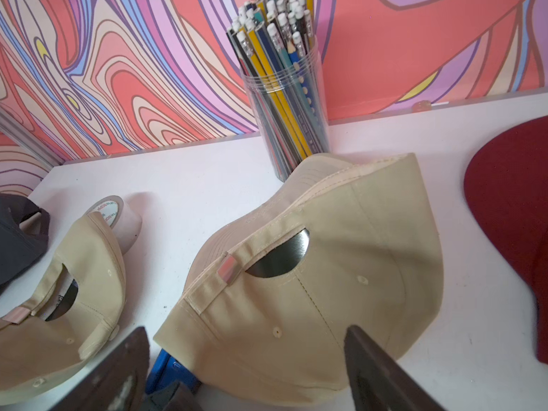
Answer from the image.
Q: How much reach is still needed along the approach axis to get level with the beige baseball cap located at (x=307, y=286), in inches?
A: Estimated 4.3 in.
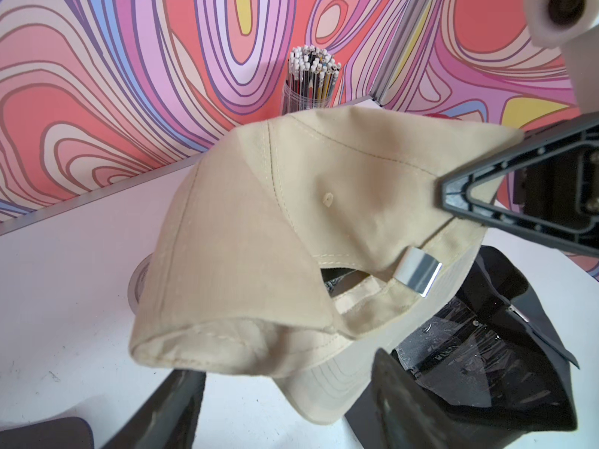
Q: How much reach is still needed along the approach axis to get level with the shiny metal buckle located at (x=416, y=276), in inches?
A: Estimated 2.0 in.
